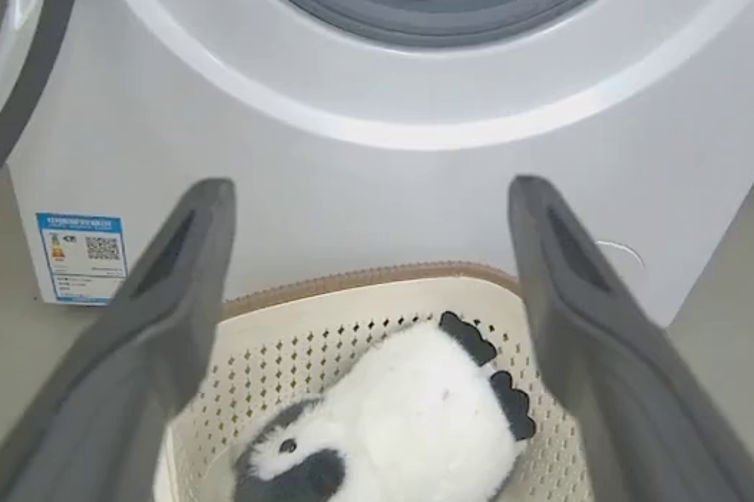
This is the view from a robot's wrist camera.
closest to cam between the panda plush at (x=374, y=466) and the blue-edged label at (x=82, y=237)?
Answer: The panda plush.
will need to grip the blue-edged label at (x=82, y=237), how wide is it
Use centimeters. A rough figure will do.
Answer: 7 centimeters.
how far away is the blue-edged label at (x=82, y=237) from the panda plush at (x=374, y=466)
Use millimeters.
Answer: 312 millimeters.
